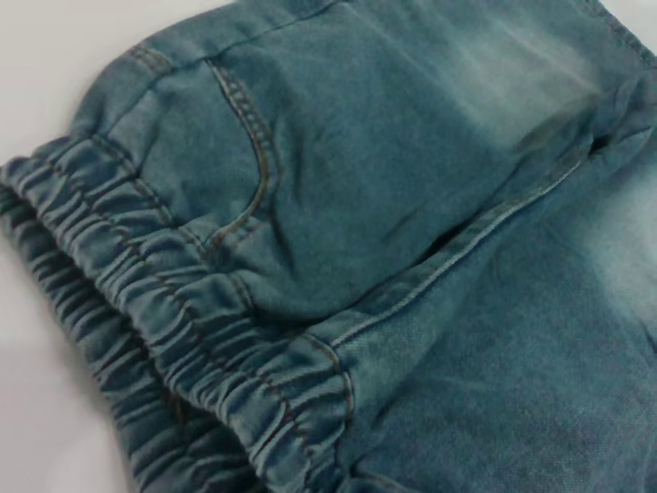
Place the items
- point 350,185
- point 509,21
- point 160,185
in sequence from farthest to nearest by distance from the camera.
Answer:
1. point 509,21
2. point 350,185
3. point 160,185

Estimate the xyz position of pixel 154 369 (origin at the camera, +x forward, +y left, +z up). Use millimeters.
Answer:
(220, 59, -42)

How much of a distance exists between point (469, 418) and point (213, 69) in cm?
20.0

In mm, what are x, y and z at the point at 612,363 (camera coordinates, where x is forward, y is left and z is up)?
(314, -144, -57)

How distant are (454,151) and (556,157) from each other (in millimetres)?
54

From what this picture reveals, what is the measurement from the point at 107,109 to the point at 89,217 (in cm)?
5.9

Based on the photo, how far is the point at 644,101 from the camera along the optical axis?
0.400 metres

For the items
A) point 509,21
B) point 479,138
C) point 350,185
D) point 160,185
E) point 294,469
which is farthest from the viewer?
point 509,21

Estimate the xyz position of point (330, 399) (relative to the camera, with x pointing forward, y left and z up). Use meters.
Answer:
(0.223, -0.003, -0.054)

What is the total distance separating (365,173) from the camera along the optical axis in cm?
31.4

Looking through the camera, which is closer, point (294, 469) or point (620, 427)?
point (294, 469)

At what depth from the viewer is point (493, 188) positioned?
325 mm

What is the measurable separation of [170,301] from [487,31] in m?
0.320

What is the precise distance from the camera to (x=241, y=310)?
0.232 metres

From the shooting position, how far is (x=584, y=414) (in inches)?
11.34

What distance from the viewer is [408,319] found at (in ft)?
0.842

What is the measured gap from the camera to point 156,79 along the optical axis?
0.934 feet

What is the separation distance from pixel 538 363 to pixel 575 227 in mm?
97

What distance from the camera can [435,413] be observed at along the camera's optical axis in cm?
26.0

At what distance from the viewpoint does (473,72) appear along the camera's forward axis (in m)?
0.403

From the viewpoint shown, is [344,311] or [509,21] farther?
[509,21]

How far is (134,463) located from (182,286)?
0.062 meters
